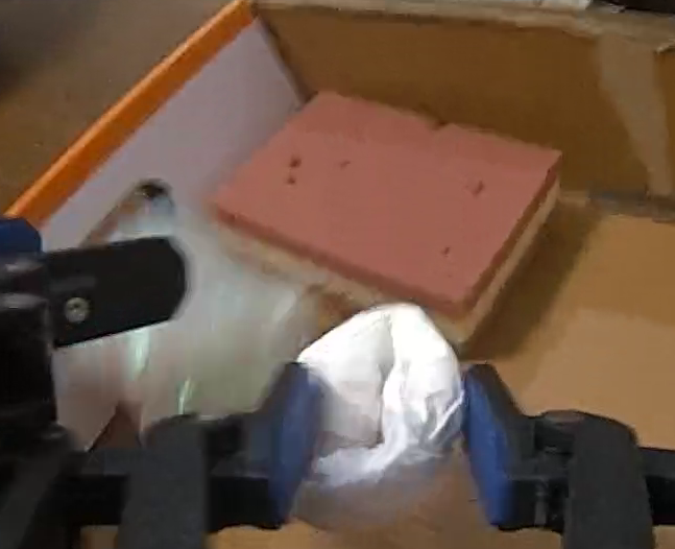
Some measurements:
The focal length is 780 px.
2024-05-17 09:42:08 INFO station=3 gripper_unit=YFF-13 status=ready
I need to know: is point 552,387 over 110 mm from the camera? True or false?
true
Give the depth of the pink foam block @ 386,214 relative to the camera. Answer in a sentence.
The pink foam block @ 386,214 lies at roughly 238 mm from the camera.
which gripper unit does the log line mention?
gripper unit YFF-13
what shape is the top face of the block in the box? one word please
rectangular
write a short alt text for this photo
a robot gripper holds a crumpled white item over an open cardboard box with a flat block inside.
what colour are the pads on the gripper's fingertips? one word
blue
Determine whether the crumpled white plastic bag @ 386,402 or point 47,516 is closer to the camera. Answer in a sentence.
For the crumpled white plastic bag @ 386,402 versus point 47,516, closer to the camera is point 47,516.
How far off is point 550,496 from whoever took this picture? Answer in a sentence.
Looking through the camera, point 550,496 is about 93 mm away.
